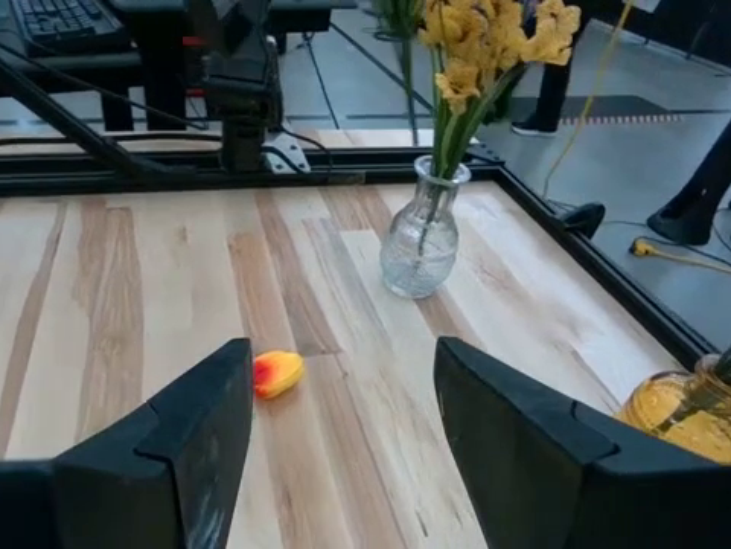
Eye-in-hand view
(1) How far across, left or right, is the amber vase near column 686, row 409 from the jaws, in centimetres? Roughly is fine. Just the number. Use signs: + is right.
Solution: 22
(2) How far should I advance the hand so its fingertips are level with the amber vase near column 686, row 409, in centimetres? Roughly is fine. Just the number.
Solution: 15
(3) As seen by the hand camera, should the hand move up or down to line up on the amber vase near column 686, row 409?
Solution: down
